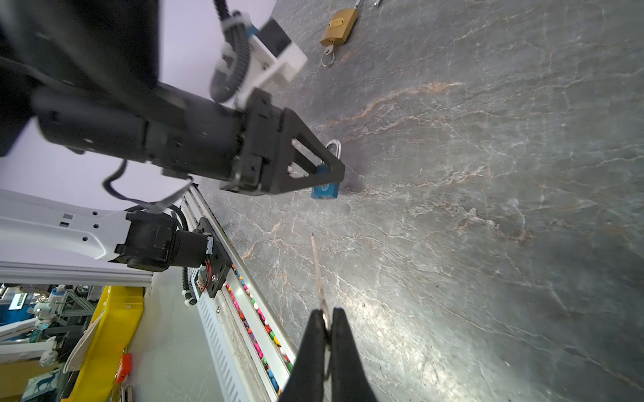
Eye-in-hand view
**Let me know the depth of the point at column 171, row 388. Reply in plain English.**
The point at column 171, row 388 appears at a camera distance of 41.0 cm.

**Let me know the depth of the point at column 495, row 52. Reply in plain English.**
The point at column 495, row 52 appears at a camera distance of 19.4 cm.

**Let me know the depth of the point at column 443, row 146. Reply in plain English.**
The point at column 443, row 146 appears at a camera distance of 20.1 cm.

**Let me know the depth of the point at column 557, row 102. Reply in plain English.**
The point at column 557, row 102 appears at a camera distance of 15.7 cm.

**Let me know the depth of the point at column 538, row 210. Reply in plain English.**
The point at column 538, row 210 appears at a camera distance of 14.8 cm.

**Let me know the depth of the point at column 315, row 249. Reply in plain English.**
The point at column 315, row 249 appears at a camera distance of 26.7 cm.

